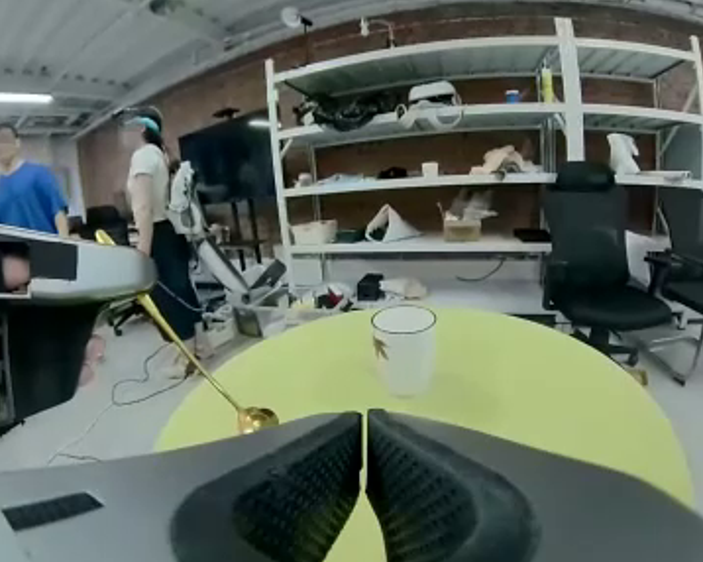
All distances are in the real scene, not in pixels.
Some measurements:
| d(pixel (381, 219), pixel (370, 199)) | 2 ft |
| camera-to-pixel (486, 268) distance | 8 ft |
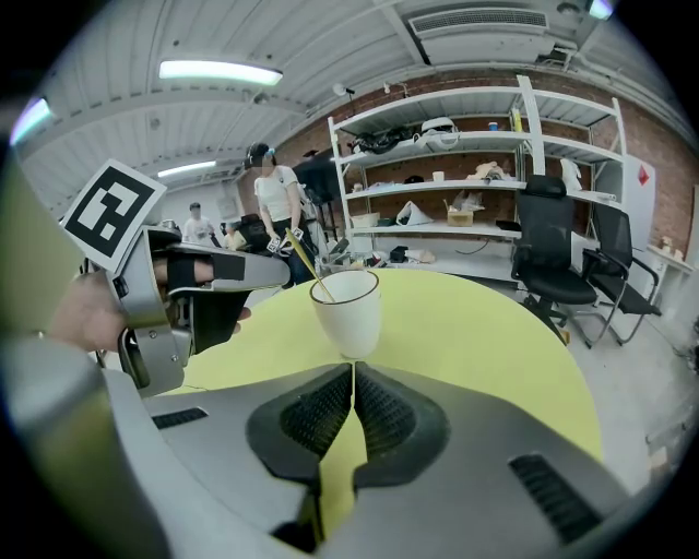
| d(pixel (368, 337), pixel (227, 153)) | 18 ft |
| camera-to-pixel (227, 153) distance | 10 ft |
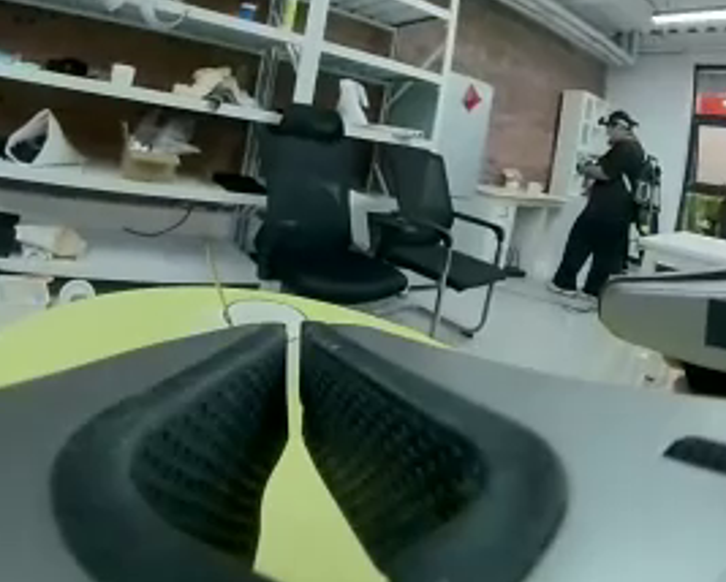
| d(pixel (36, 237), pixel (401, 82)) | 9 ft |
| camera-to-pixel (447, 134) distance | 9 ft |
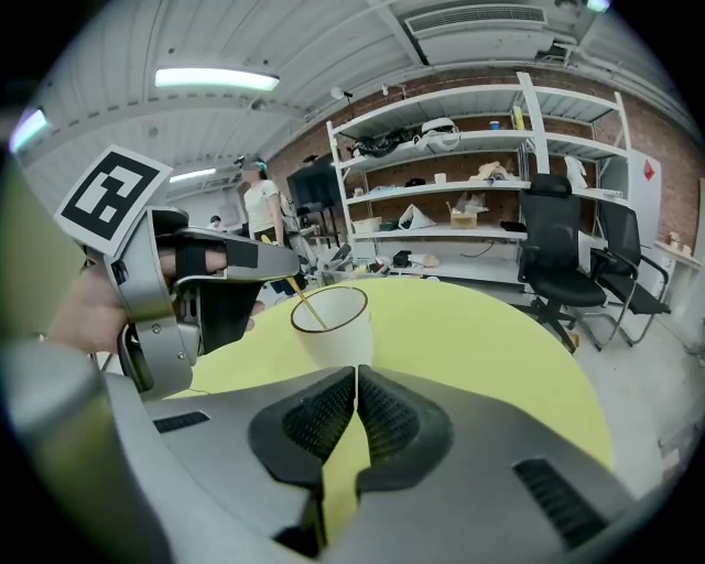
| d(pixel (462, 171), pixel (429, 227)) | 3 ft |
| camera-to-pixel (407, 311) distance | 1 ft |
